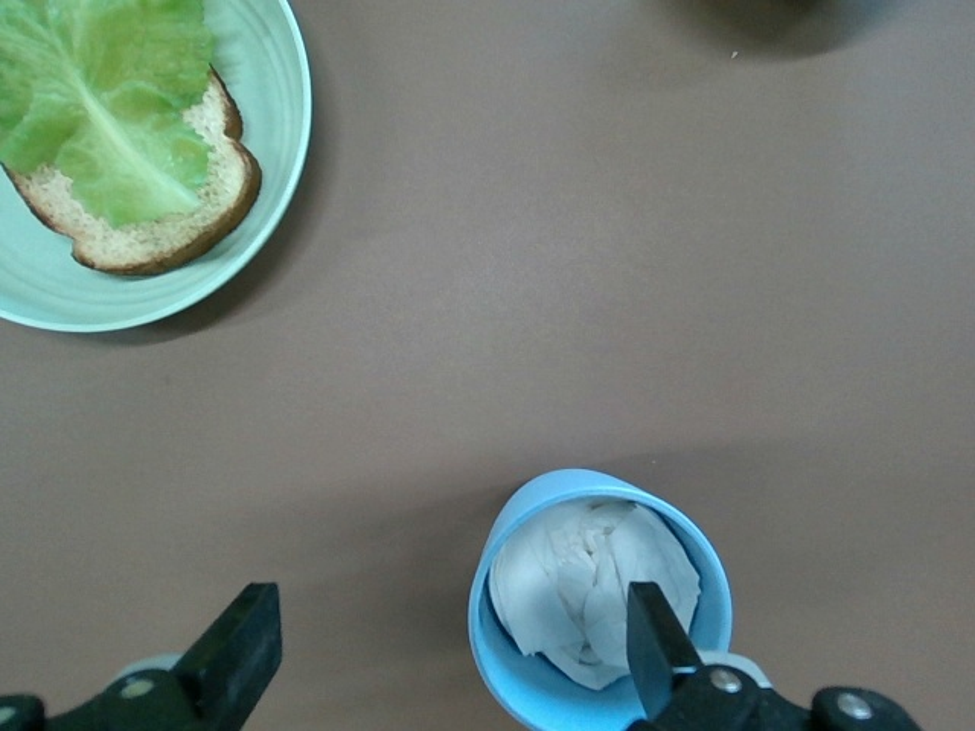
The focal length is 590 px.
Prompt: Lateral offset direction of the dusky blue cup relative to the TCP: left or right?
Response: right

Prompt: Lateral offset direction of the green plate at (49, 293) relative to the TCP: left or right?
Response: left

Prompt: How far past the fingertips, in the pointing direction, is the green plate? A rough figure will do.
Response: 11cm

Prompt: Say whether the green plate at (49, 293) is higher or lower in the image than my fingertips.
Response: higher

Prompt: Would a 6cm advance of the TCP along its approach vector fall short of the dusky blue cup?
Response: no

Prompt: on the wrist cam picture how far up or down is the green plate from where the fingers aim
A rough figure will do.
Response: up: 9cm

